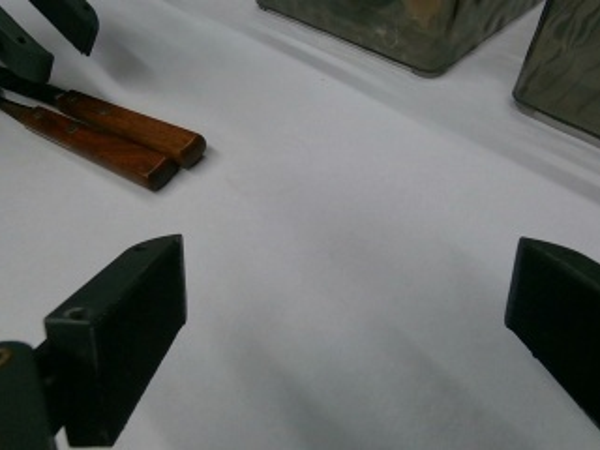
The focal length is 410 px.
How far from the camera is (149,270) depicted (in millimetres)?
76

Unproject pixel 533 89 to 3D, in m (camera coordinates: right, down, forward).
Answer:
(0.102, -0.060, 0.177)

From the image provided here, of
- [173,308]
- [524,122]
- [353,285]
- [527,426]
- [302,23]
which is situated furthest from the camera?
[302,23]

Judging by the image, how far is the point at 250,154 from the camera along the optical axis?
0.613ft

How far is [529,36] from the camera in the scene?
0.222m

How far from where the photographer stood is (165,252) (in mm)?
83

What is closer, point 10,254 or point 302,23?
point 10,254

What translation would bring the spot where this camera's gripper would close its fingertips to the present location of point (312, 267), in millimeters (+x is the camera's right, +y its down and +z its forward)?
(-6, 9, 34)

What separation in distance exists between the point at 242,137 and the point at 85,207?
7.6 cm

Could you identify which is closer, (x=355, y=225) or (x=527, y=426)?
(x=527, y=426)

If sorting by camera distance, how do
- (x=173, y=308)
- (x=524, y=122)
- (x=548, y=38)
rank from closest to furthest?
1. (x=173, y=308)
2. (x=548, y=38)
3. (x=524, y=122)

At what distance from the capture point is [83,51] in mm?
209

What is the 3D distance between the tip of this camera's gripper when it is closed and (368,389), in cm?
4.3

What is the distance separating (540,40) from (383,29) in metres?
0.076

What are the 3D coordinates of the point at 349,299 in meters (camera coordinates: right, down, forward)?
(0.017, 0.025, 0.137)

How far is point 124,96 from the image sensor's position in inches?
8.99

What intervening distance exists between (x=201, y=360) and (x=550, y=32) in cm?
17.8

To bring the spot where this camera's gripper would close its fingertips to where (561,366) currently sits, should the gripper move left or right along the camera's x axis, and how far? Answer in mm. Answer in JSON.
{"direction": "right", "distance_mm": 41}

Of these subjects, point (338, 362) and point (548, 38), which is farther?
point (548, 38)

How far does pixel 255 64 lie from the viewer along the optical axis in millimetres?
233

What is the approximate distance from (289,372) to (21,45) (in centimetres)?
17.7

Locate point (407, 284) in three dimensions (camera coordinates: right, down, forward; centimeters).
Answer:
(3.7, 2.0, 13.8)

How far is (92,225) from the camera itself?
171 millimetres

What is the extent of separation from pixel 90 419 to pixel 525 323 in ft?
0.283

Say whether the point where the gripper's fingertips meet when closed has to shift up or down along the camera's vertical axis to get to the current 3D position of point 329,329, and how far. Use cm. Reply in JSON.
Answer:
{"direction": "down", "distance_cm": 2.7}

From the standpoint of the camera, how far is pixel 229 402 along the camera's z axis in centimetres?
12.1

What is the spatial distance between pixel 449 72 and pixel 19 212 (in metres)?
0.216
